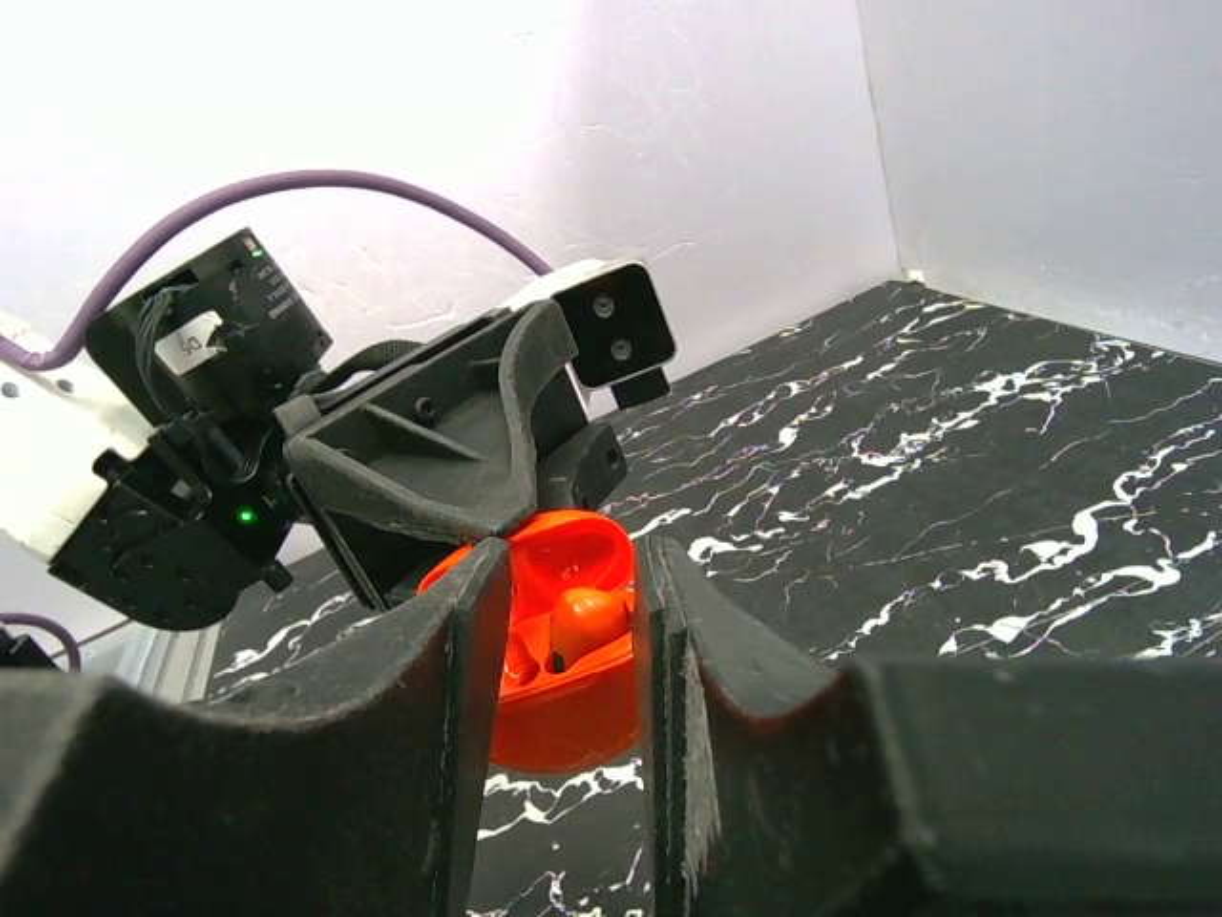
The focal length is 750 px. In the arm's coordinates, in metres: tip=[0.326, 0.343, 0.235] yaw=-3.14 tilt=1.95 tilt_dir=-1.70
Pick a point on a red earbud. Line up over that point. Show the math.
Red earbud: at (587, 616)
Spot straight below the gripper: (584, 581)
Error right in the image ≈ 0.000 m
Error up in the image ≈ -0.010 m
Image right, in the arm's axes = (cos(yaw), sin(yaw)) = (cos(-3.14), sin(-3.14)) = (-1.000, -0.002)
Image up, in the arm's axes = (-sin(yaw), cos(yaw)) = (0.002, -1.000)
Move = error right × image right + error up × image up = 0.000 × (-1.000, -0.002) + (-0.010) × (0.002, -1.000) = (0.000, 0.010) m
New position = tip + move = (0.326, 0.343) + (0.000, 0.010) = (0.326, 0.353) m
Length of the move = √(0.000² + 0.010²) = 0.010 m
Lined up already (within 0.02 m)? 0.010 < 0.02, so yes
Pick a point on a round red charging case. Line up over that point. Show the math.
Round red charging case: at (562, 721)
Spot straight below the gripper: (584, 581)
Error right in the image ≈ -0.011 m
Error up in the image ≈ -0.018 m
Image right, in the arm's axes = (cos(yaw), sin(yaw)) = (cos(-3.14), sin(-3.14)) = (-1.000, -0.002)
Image up, in the arm's axes = (-sin(yaw), cos(yaw)) = (0.002, -1.000)
Move = error right × image right + error up × image up = -0.011 × (-1.000, -0.002) + (-0.018) × (0.002, -1.000) = (0.011, 0.018) m
New position = tip + move = (0.326, 0.343) + (0.011, 0.018) = (0.337, 0.361) m
Length of the move = √(0.011² + 0.018²) = 0.021 m
Lined up already (within 0.02 m)? 0.021 ≥ 0.02, so no
